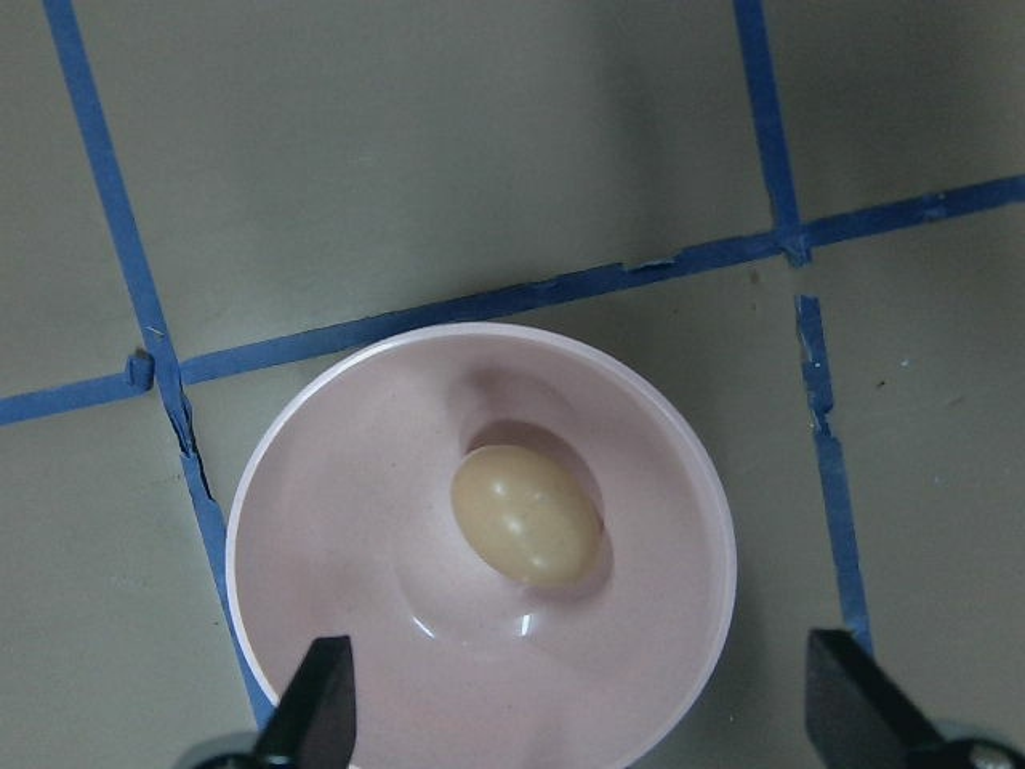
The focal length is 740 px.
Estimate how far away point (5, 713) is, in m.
0.296
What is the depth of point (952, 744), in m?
0.106
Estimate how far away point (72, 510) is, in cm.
28.4
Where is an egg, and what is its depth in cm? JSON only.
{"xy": [529, 519], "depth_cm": 24.5}
